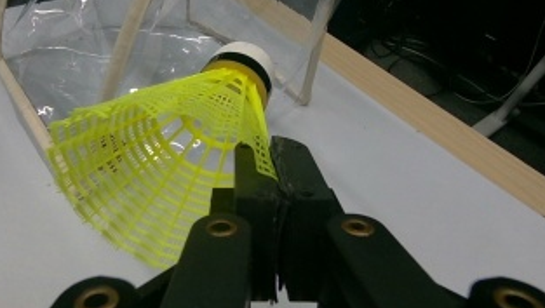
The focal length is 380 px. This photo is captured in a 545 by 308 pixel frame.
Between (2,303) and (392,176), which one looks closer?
(2,303)

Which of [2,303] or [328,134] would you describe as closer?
[2,303]

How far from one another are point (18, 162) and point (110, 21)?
0.197 meters

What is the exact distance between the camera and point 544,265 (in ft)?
1.067

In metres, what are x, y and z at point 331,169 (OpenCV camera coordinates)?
(0.052, 0.014, 0.348)

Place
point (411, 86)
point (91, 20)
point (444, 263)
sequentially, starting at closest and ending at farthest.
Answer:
1. point (444, 263)
2. point (91, 20)
3. point (411, 86)

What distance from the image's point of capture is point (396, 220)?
0.325 meters

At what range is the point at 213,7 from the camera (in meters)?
0.493

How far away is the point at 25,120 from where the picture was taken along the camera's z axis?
304 mm

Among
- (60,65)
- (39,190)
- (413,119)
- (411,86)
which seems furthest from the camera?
(411,86)

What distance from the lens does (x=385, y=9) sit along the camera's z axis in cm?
179.1

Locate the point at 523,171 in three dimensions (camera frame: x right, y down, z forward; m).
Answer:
(0.271, 0.019, 0.437)

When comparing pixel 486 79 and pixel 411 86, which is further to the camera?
pixel 486 79

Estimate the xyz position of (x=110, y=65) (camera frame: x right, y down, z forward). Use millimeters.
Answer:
(-104, -57, 234)

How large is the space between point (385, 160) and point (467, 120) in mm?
1389

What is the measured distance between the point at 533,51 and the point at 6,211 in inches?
72.91

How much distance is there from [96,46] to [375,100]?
32.7 centimetres

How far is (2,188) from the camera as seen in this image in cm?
26.3

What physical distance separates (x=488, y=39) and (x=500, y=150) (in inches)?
60.24

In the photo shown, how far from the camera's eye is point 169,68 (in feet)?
1.303

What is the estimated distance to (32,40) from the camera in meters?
0.360

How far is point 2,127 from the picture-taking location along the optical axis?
299 mm

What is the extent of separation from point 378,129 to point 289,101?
95 millimetres
